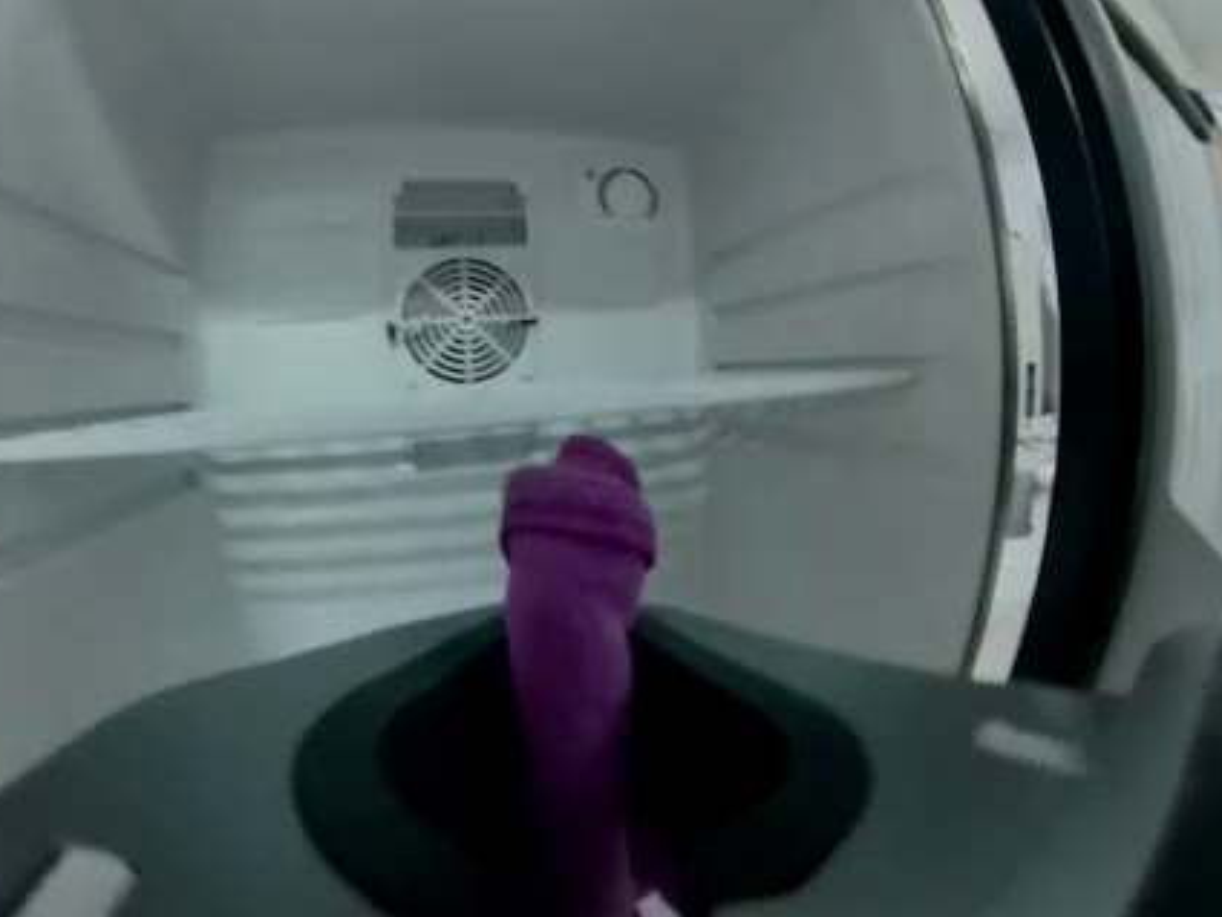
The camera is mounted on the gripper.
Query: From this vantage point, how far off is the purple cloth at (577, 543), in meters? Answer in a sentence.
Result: The distance between the lens and the purple cloth at (577, 543) is 0.080 meters.
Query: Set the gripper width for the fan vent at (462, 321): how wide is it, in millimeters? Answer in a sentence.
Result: In reality, the fan vent at (462, 321) is 79 millimeters wide.
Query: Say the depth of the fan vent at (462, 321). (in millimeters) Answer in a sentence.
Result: The estimated depth of the fan vent at (462, 321) from the camera is 256 millimeters.
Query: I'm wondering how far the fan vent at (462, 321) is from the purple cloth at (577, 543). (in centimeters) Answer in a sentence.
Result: Going straight from the purple cloth at (577, 543) to the fan vent at (462, 321) covers 20.2 centimeters.
